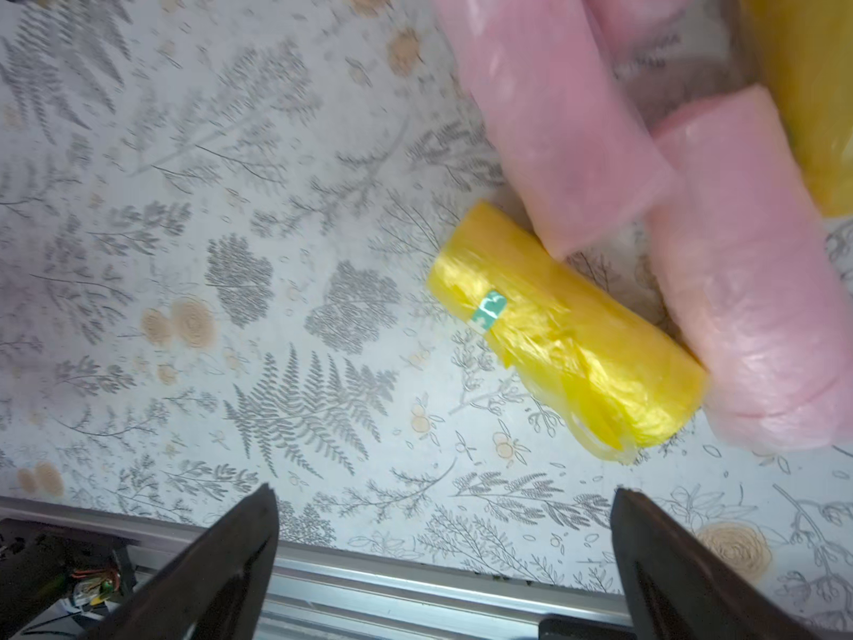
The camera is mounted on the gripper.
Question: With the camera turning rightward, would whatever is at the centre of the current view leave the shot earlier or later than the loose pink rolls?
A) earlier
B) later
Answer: A

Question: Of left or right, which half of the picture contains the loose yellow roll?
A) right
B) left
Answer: A

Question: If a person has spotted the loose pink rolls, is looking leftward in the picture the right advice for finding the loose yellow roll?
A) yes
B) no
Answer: A

